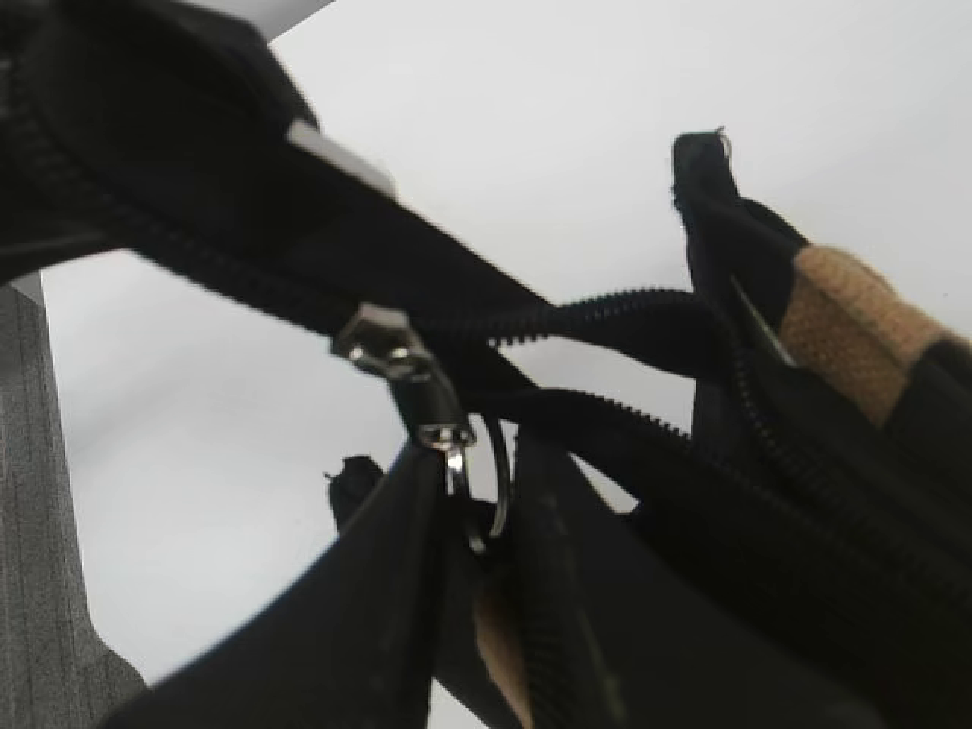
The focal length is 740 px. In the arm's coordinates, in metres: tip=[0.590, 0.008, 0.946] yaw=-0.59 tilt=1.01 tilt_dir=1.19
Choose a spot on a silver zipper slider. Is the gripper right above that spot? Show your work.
Silver zipper slider: pixel (378, 343)
Going straight down, the gripper lands at: (635, 656)
Gap right in the image ≈ -0.005 m
Gap up in the image ≈ 0.011 m
Image right, in the arm's axes = (cos(yaw), sin(yaw)) = (cos(-0.59), sin(-0.59)) = (0.831, -0.556)
Image up, in the arm's axes = (-sin(yaw), cos(yaw)) = (0.556, 0.831)
Move = gap right × image right + gap up × image up = -0.005 × (0.831, -0.556) + 0.011 × (0.556, 0.831) = (0.002, 0.012) m
Goal = tip + move = (0.590, 0.008) + (0.002, 0.012) = (0.592, 0.020) m
Distance to move = √(0.002² + 0.012²) = 0.012 m
Lined up (within 0.02 m)? 0.012 < 0.02, so yes
